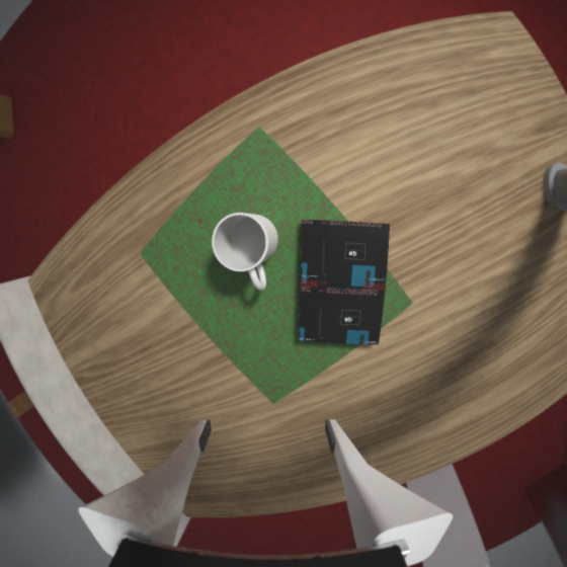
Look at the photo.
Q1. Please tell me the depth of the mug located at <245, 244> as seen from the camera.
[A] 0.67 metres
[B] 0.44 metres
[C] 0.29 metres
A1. B

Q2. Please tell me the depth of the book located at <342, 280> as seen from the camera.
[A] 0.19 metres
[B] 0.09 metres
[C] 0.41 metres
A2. C

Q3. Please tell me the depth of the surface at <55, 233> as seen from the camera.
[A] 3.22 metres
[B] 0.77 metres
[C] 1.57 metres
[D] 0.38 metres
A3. C

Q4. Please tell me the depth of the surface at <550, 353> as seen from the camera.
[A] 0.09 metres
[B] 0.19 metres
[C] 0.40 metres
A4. C

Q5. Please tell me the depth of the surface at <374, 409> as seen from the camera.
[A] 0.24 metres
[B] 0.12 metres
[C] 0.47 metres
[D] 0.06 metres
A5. C

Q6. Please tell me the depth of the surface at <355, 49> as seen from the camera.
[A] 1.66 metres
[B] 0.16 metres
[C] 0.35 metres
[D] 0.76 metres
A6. C

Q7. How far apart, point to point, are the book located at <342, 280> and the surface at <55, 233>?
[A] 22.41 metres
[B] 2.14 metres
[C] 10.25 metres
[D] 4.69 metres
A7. B

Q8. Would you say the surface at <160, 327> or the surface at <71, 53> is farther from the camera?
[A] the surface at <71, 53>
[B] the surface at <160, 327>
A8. A

